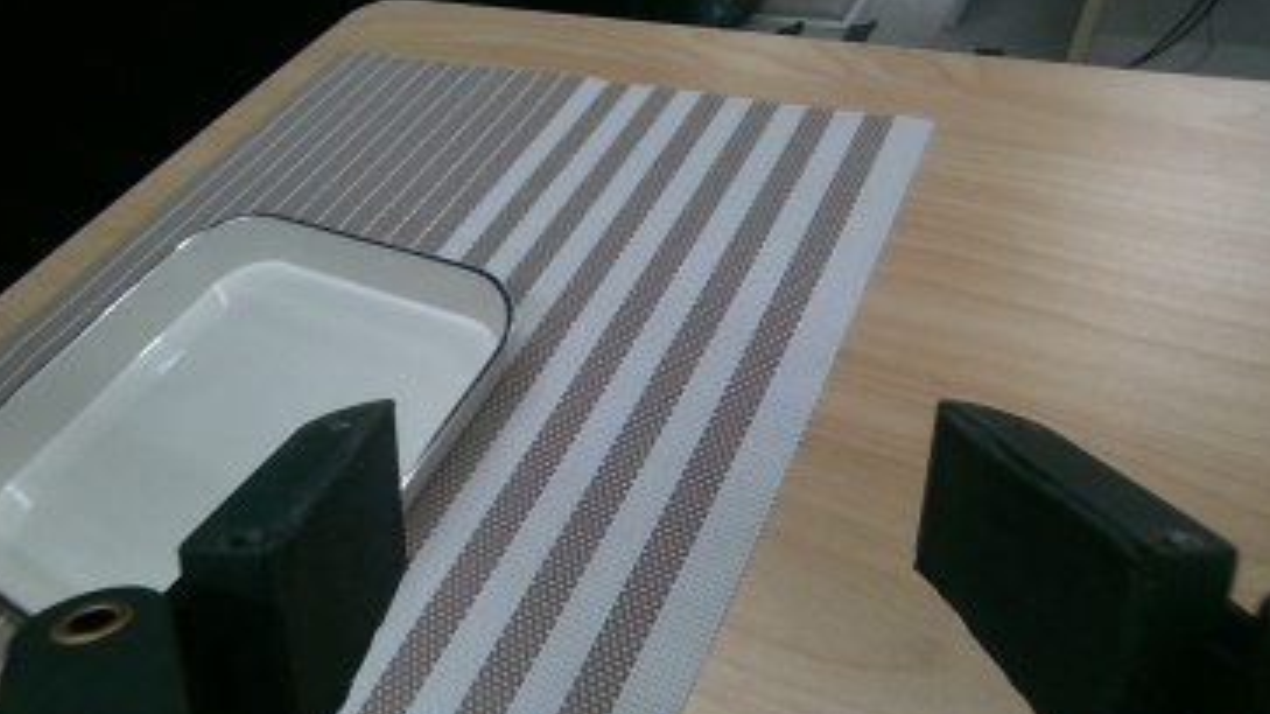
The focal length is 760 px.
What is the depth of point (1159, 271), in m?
0.224
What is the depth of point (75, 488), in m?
0.244
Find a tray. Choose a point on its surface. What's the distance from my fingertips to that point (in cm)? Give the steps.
Where the fingertips would meet: at (660, 446), depth ≈ 11.2 cm
Tray: at (211, 386), depth ≈ 26.0 cm
Ahead = object depth − fingertip depth = 26.0 − 11.2 = 14.8 cm
Right of the fingertips ≈ -14.2 cm
Down from the fingertips ≈ -1.2 cm
Straight-line distance = √(ahead² + right² + down²) = √(14.8² + (-14.2)² + (-1.2)²) = 20.5 cm
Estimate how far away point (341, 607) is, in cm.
7.4
